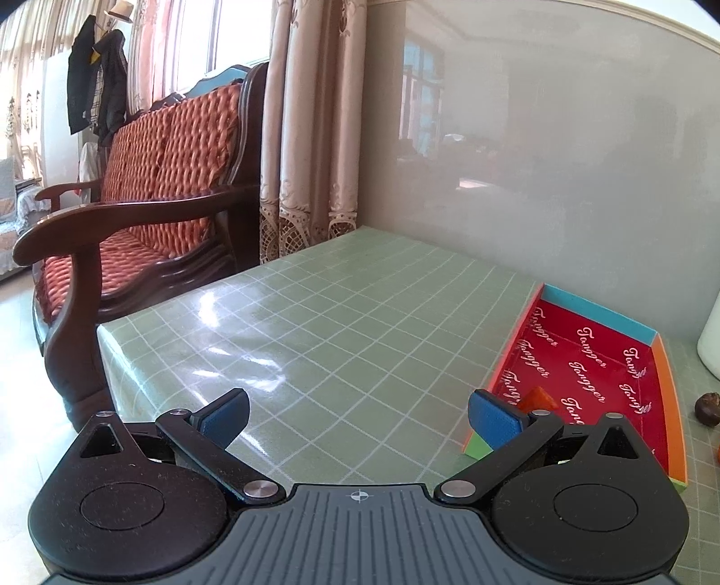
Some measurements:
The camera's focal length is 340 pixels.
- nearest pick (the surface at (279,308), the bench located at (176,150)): The surface at (279,308)
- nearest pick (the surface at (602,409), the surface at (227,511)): The surface at (227,511)
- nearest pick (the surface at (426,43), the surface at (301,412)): The surface at (301,412)
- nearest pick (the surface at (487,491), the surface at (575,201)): The surface at (487,491)
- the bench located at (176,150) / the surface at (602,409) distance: 45 inches
